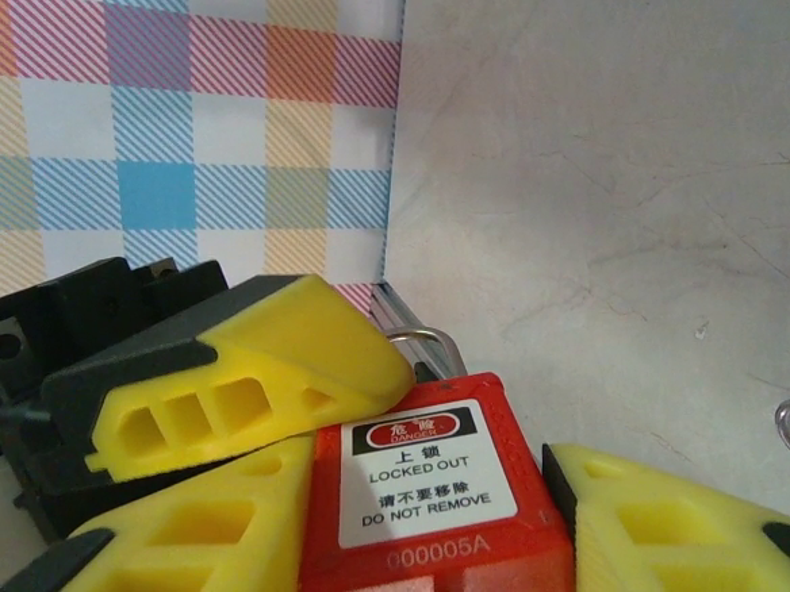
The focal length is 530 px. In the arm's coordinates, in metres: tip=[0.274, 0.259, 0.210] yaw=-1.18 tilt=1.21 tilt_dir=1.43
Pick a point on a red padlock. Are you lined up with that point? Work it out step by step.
Red padlock: at (433, 484)
Where the gripper would land if it went straight down: (435, 469)
Error right in the picture ~ 0.008 m
Error up in the picture ~ 0.000 m
Picture right, in the arm's axes = (cos(yaw), sin(yaw)) = (cos(-1.18), sin(-1.18)) = (0.381, -0.925)
Picture up, in the arm's axes = (-sin(yaw), cos(yaw)) = (0.925, 0.381)
Move = error right * picture right + error up * picture up = 0.008 * (0.381, -0.925) + 0.000 * (0.925, 0.381) = (0.003, -0.007) m
Goal = tip + move = (0.274, 0.259) + (0.003, -0.007) = (0.277, 0.252) m
Length of the move = sqrt(0.003**2 + (-0.007)**2) = 0.008 m
Lined up (within 0.02 m)? 0.008 < 0.02, so yes
